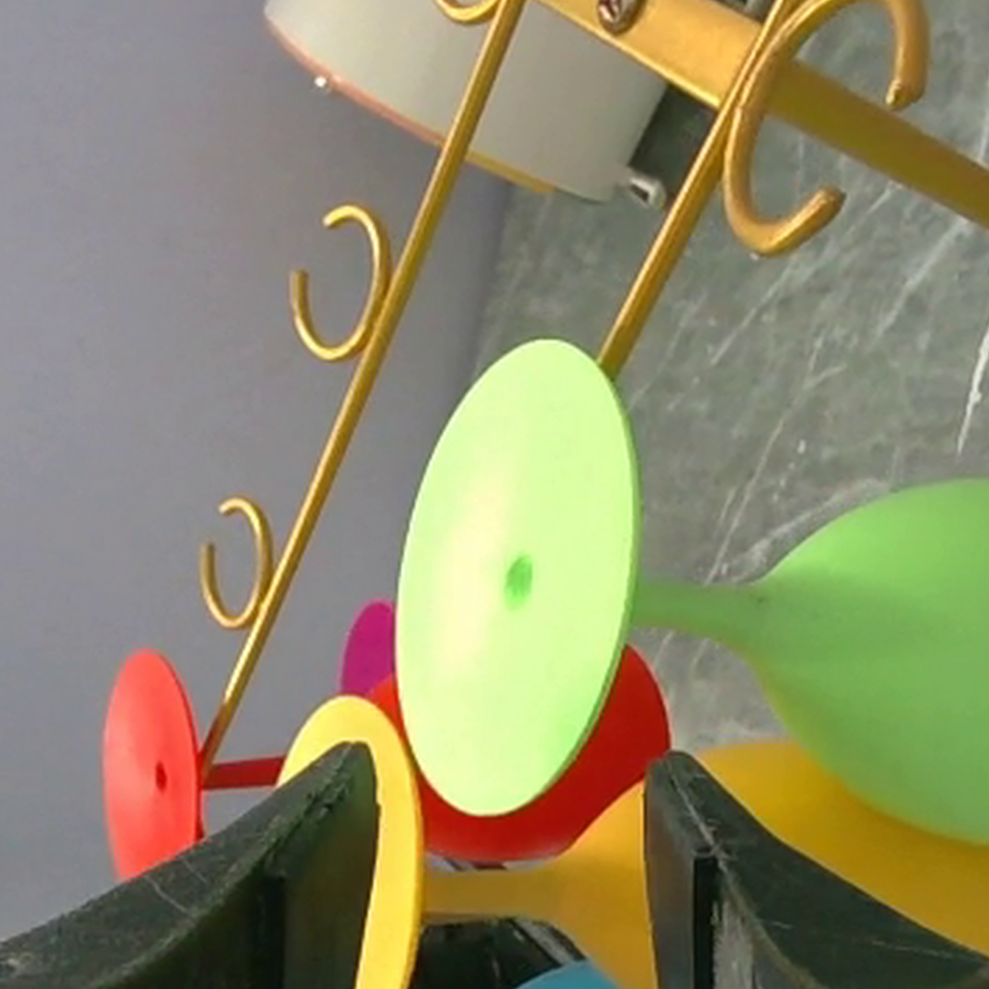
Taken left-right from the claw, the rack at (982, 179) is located 3.6 in to the right.
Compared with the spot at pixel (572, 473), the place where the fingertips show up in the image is lower.
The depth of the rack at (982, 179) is 8.8 in.
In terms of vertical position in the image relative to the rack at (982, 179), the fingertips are further down.
